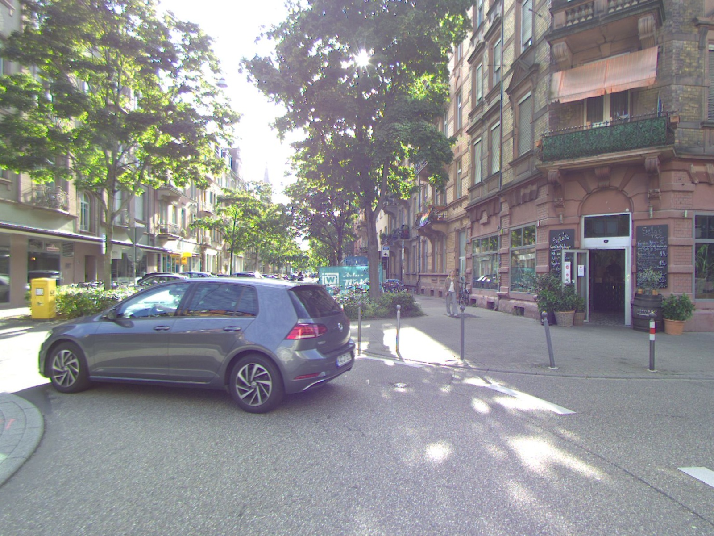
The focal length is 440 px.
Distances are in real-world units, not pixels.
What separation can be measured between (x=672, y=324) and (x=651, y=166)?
389cm

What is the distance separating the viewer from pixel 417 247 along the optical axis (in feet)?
103

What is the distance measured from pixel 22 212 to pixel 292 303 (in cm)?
2056

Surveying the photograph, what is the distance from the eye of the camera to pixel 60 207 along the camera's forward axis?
21947 millimetres

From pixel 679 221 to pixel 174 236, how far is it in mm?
37529

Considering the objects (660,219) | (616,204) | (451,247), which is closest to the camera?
(660,219)

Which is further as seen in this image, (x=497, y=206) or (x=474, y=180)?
(x=474, y=180)

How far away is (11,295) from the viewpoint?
18.9m

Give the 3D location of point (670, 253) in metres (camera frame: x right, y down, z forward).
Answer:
(8.32, -0.37, 11.36)

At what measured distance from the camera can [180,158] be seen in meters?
17.9

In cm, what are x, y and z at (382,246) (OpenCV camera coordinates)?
(182, -147, 3145)

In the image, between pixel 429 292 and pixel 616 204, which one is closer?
pixel 616 204

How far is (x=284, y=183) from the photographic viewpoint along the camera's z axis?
39.0m

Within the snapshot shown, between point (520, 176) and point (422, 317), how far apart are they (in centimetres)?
567

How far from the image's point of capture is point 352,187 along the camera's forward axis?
16.6 meters

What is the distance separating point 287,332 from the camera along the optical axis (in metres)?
4.67

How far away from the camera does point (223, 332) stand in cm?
481

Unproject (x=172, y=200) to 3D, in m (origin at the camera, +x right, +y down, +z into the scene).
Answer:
(-16.30, -5.72, 39.43)

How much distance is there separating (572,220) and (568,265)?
1305 mm

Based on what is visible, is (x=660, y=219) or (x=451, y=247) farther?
(x=451, y=247)

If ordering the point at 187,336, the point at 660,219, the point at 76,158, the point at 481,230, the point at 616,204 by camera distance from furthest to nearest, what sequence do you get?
the point at 481,230, the point at 76,158, the point at 616,204, the point at 660,219, the point at 187,336

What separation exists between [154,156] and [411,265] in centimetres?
2169

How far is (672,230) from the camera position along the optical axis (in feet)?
37.3
